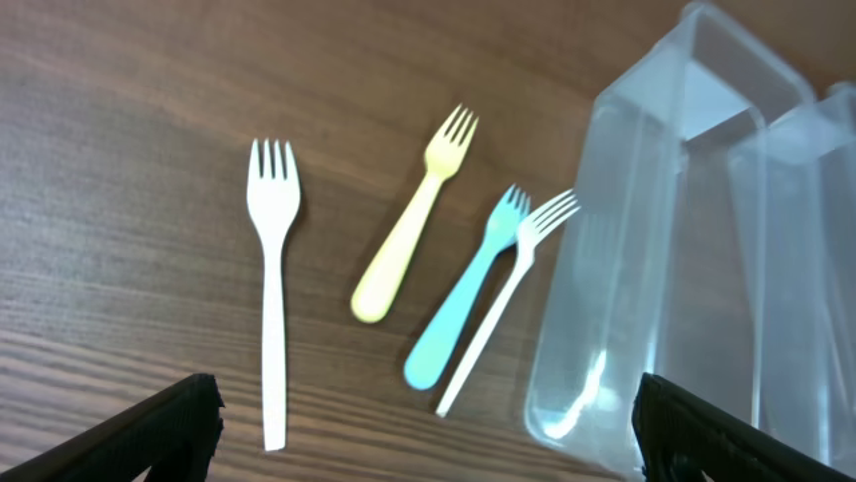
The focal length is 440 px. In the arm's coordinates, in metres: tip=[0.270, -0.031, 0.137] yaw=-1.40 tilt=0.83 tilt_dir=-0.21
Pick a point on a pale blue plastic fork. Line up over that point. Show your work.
Pale blue plastic fork: pixel (430, 356)
Going straight down, the gripper lands at: (317, 382)
Gap right in the picture ≈ 0.063 m
Gap up in the picture ≈ 0.014 m
Picture right, in the arm's axes = (cos(yaw), sin(yaw)) = (cos(-1.40), sin(-1.40)) = (0.170, -0.985)
Picture up, in the arm's axes = (-sin(yaw), cos(yaw)) = (0.985, 0.170)
Move = gap right × picture right + gap up × picture up = 0.063 × (0.170, -0.985) + 0.014 × (0.985, 0.170) = (0.025, -0.060) m
New position = tip + move = (0.270, -0.031) + (0.025, -0.060) = (0.295, -0.091) m
Distance to move = √(0.025² + (-0.060)²) = 0.065 m
Already lined up (within 0.02 m)? 0.065 ≥ 0.02, so no
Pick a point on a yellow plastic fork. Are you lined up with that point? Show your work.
Yellow plastic fork: pixel (379, 285)
Going straight down, the gripper lands at: (317, 382)
Gap right in the picture ≈ 0.031 m
Gap up in the picture ≈ 0.054 m
Picture right, in the arm's axes = (cos(yaw), sin(yaw)) = (cos(-1.40), sin(-1.40)) = (0.170, -0.985)
Picture up, in the arm's axes = (-sin(yaw), cos(yaw)) = (0.985, 0.170)
Move = gap right × picture right + gap up × picture up = 0.031 × (0.170, -0.985) + 0.054 × (0.985, 0.170) = (0.058, -0.021) m
New position = tip + move = (0.270, -0.031) + (0.058, -0.021) = (0.328, -0.052) m
Distance to move = √(0.058² + (-0.021)²) = 0.062 m
Lined up (within 0.02 m)? 0.062 ≥ 0.02, so no
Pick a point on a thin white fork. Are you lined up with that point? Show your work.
Thin white fork: pixel (551, 214)
Going straight down, the gripper lands at: (317, 382)
Gap right in the picture ≈ 0.155 m
Gap up in the picture ≈ 0.115 m
Picture right, in the arm's axes = (cos(yaw), sin(yaw)) = (cos(-1.40), sin(-1.40)) = (0.170, -0.985)
Picture up, in the arm's axes = (-sin(yaw), cos(yaw)) = (0.985, 0.170)
Move = gap right × picture right + gap up × picture up = 0.155 × (0.170, -0.985) + 0.115 × (0.985, 0.170) = (0.140, -0.133) m
New position = tip + move = (0.270, -0.031) + (0.140, -0.133) = (0.410, -0.164) m
Distance to move = √(0.140² + (-0.133)²) = 0.193 m
Lined up (within 0.02 m)? 0.193 ≥ 0.02, so no
